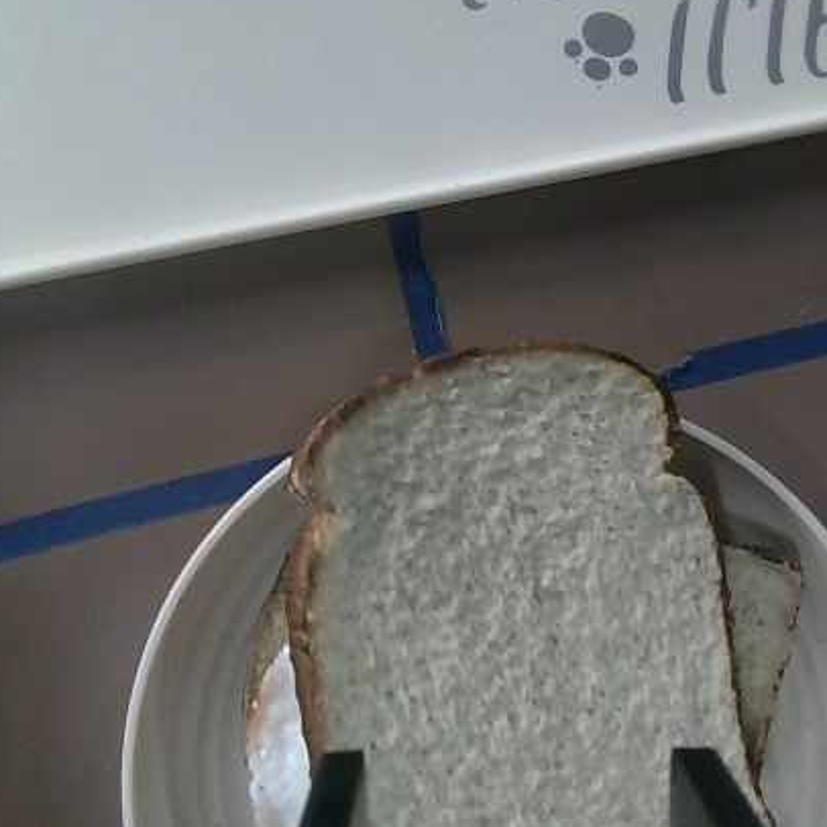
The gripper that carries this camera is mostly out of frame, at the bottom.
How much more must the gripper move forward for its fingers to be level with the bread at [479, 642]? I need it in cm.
Close to 5.9 cm.

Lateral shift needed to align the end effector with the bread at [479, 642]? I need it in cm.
0.4 cm left, approximately.

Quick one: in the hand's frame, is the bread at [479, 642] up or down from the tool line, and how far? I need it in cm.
Move 0.9 cm up.

